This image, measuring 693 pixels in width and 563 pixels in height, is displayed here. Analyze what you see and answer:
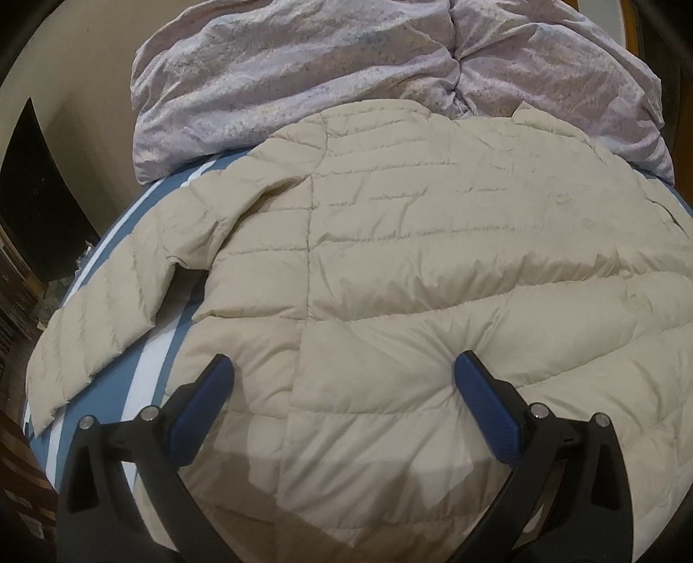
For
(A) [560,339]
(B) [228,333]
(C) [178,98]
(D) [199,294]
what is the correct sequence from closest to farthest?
(A) [560,339] → (B) [228,333] → (D) [199,294] → (C) [178,98]

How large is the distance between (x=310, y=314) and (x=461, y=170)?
164 millimetres

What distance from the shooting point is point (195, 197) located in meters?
0.216

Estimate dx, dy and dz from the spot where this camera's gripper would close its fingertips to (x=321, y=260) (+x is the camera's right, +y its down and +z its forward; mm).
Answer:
(-13, -46, 13)

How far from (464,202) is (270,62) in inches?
14.82

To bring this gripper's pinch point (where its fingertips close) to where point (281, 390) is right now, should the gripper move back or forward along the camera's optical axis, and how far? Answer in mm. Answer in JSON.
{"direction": "back", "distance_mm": 27}

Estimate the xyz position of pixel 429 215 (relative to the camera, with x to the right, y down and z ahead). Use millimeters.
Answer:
(50, -40, 151)

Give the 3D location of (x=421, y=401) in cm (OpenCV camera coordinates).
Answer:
(2.9, 4.5, 9.1)

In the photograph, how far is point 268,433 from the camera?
0.301 feet

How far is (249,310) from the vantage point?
4.97 inches

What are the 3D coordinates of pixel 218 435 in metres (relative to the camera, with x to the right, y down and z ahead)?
(-0.054, 0.065, 0.091)

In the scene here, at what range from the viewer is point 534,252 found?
0.371ft

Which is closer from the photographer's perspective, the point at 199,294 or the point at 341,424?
the point at 341,424

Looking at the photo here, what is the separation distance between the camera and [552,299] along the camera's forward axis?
0.323ft

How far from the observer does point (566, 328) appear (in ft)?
0.287

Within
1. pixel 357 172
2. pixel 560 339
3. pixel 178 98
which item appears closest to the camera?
pixel 560 339

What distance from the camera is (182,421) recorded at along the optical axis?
63mm

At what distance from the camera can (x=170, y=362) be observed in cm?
14.2

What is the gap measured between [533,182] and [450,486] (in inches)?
8.70

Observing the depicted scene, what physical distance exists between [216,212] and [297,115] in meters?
0.249

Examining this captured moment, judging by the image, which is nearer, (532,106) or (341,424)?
(341,424)

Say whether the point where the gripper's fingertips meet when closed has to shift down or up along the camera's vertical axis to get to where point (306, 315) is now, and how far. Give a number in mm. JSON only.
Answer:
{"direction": "up", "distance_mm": 19}

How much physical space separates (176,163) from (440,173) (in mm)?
456

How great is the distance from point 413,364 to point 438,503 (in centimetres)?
5.7

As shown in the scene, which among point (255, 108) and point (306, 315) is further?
point (255, 108)

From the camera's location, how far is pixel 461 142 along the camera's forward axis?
0.226 meters

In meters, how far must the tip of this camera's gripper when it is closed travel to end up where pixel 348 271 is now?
0.040
